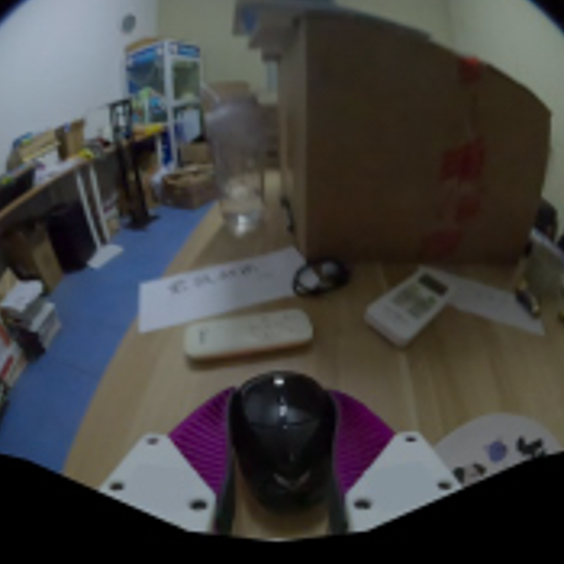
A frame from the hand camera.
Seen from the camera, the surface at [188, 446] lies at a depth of 9.0 cm.
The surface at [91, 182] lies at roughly 173.2 cm from the camera.
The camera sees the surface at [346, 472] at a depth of 7.6 cm.
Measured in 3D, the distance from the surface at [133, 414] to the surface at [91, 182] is 224.1 cm.
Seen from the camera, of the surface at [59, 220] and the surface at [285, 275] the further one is the surface at [59, 220].
